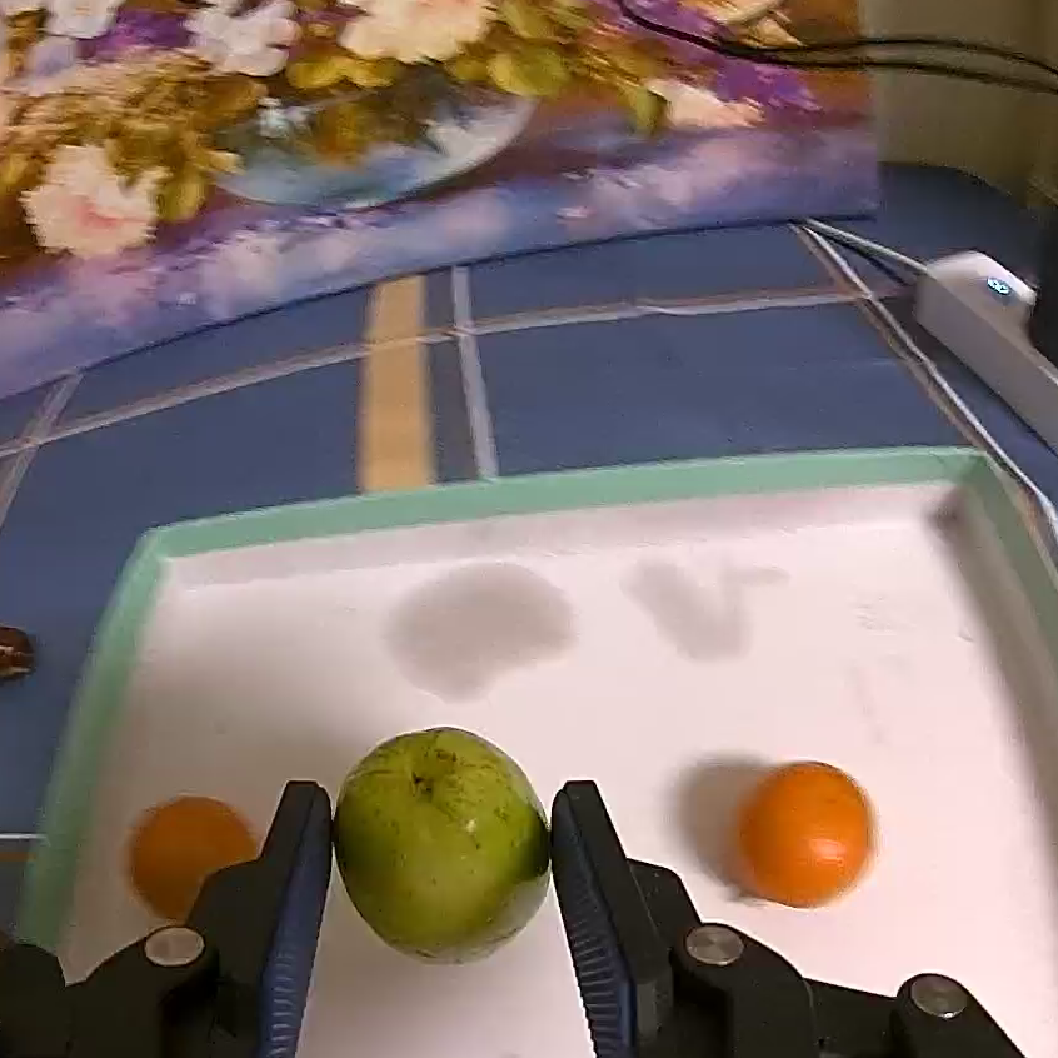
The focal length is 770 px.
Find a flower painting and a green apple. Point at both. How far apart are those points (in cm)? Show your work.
Flower painting: pixel (189, 36), depth ≈ 29.7 cm
Green apple: pixel (439, 832), depth ≈ 10.5 cm
Offset across the image ≈ 34.5 cm
Depth offset = 29.7 - 10.5 = 19.2 cm
Distance = sqrt(offset across the image^2 + depth offset^2) = sqrt(34.5^2 + 19.2^2) = 39.5 cm
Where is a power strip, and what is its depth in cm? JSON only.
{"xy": [974, 302], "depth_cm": 25.2}
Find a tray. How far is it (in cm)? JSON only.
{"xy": [669, 629], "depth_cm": 22.3}
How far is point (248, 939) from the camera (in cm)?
7.8
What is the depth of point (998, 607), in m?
0.194
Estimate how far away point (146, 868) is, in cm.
18.3
